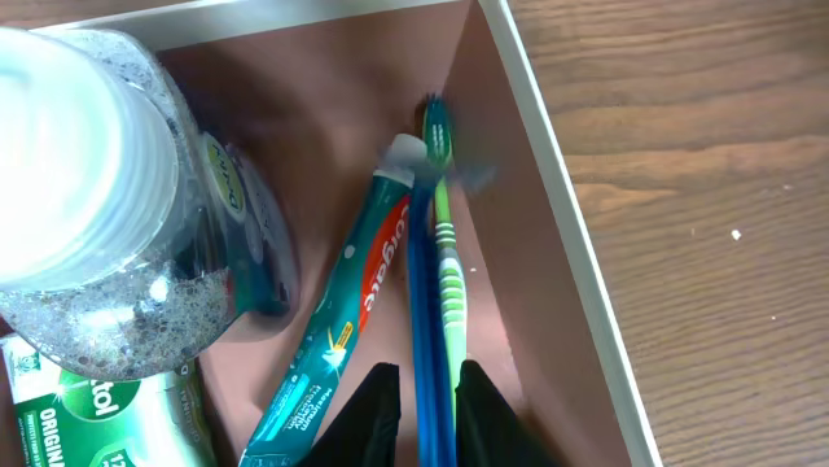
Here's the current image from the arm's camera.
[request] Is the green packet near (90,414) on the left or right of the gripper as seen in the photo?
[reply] Left
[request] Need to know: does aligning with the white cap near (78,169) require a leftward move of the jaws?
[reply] Yes
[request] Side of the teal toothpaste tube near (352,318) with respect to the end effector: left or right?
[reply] Left
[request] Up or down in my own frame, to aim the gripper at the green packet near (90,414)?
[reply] Down
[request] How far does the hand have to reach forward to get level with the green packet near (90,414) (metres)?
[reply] About 0.029 meters
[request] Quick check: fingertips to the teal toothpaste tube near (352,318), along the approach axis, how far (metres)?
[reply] About 0.062 meters
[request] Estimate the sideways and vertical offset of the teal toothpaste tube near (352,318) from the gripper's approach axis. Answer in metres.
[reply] 0.024 meters left, 0.029 meters down
